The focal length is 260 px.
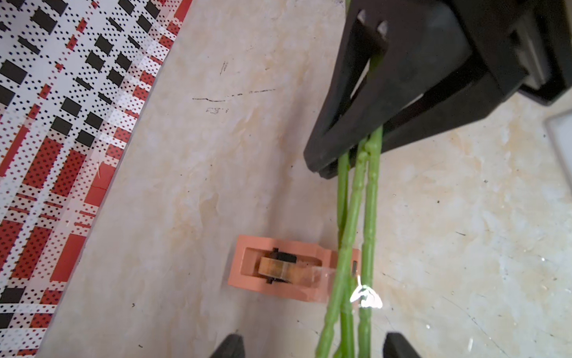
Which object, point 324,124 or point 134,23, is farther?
point 134,23

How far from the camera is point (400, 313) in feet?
0.706

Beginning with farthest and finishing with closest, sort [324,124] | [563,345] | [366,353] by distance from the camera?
[563,345] → [324,124] → [366,353]

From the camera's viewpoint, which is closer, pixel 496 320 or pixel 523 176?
pixel 496 320

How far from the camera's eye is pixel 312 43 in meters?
0.377

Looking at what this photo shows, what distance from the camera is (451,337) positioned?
0.637 feet

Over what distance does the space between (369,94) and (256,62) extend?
0.344 metres

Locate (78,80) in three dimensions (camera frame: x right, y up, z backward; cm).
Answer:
(-30.6, 13.5, -44.1)

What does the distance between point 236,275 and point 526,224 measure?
9.79 inches

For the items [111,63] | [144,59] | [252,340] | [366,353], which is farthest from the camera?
[144,59]

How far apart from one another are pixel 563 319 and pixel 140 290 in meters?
0.423

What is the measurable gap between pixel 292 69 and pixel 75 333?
17.01 inches

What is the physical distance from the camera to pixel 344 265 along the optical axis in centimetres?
9.1

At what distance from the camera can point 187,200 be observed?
1.199 ft

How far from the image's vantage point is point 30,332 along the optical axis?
1.326 feet

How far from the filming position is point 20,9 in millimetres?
382

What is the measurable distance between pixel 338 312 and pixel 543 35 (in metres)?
0.118

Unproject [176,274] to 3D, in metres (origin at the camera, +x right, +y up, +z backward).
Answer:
(-0.130, -0.108, -0.329)

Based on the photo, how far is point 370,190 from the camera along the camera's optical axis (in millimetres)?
99

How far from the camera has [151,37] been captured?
20.92 inches

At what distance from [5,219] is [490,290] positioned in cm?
55.9

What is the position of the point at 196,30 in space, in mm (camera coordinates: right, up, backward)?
(-153, 243, -502)

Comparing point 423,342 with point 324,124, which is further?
point 423,342
